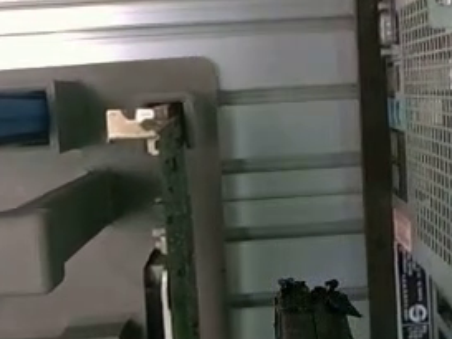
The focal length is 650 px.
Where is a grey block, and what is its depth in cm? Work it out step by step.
Location: (22, 243)
Edges: (30, 203), (61, 279)
Apparent span = √((61 - 30)² + (279 - 203)²) = 82 px
Physical span ≈ 3.1 cm
Distance = focal length · physical span / apparent span = 650 · 3.1 / 82 = 24.6 cm
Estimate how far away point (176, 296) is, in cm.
30.3
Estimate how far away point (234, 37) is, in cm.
37.7
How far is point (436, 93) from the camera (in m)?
0.266
